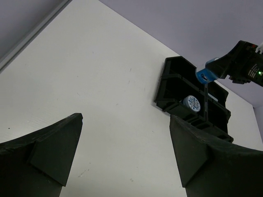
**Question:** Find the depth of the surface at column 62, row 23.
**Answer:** ~20.5 inches

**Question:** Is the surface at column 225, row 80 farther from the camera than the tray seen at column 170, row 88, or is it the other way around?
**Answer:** The surface at column 225, row 80

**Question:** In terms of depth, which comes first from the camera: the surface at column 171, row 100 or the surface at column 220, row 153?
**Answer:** The surface at column 220, row 153

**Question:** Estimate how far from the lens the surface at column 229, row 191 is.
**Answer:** ~2.4 inches

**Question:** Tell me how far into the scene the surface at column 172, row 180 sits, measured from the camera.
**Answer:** ~18.4 inches

